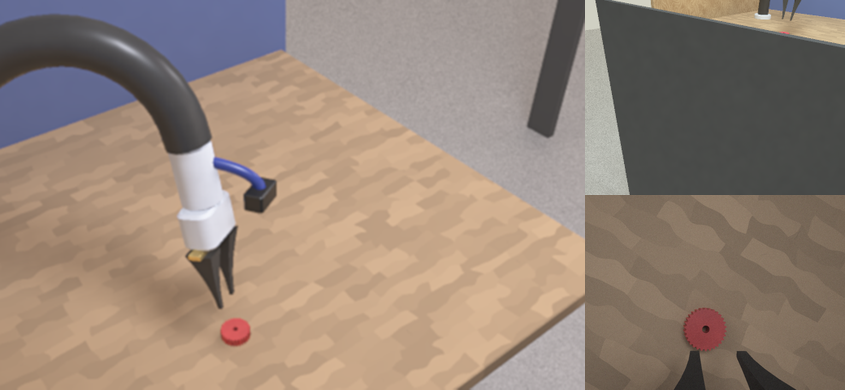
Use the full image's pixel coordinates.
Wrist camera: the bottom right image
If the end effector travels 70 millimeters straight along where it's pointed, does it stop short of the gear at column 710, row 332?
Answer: No.
